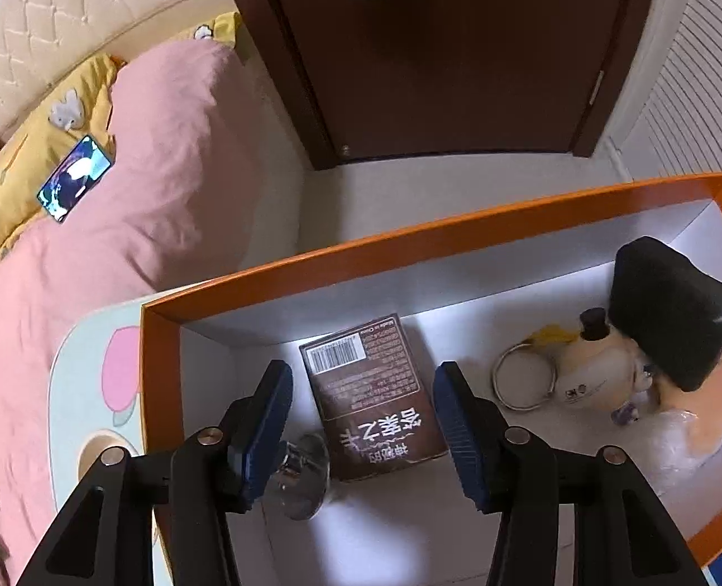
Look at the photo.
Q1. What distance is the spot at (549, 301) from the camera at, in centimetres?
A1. 13

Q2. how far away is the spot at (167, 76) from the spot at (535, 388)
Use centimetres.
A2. 60

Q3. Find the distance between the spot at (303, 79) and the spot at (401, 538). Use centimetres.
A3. 75

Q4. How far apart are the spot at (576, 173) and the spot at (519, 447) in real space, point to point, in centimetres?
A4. 96

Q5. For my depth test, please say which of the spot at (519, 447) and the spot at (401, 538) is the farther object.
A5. spot at (401, 538)

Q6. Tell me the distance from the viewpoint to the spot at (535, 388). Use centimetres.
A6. 12

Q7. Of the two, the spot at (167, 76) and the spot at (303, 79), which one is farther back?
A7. spot at (303, 79)

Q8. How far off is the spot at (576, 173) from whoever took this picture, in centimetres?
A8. 76

